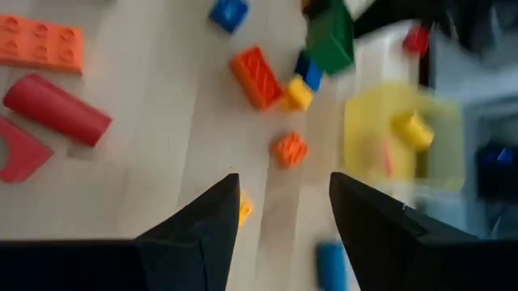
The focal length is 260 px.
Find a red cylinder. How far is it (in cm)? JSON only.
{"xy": [57, 109], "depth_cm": 18.5}
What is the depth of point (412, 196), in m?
0.417
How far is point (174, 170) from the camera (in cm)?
24.8
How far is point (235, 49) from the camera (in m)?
0.291
